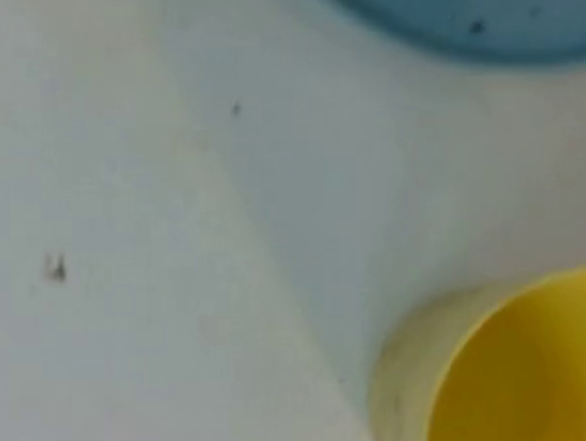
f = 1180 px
| camera-to-spot at pixel (370, 91) distance | 35.8 cm. |
| the spot at pixel (482, 306) range from camera | 31.3 cm. |
| the spot at pixel (443, 229) distance from viewpoint | 36.2 cm. |
| camera range to the spot at pixel (205, 304) | 34.6 cm. |
| d(the spot at pixel (563, 256), the spot at pixel (370, 91)) | 7.7 cm. |
| measured depth of the spot at pixel (563, 256) | 36.9 cm. |
| 3D dist the spot at pixel (181, 111) to the spot at pixel (443, 229) | 8.6 cm. |
| the spot at pixel (181, 111) depth from viewpoint | 34.5 cm. |
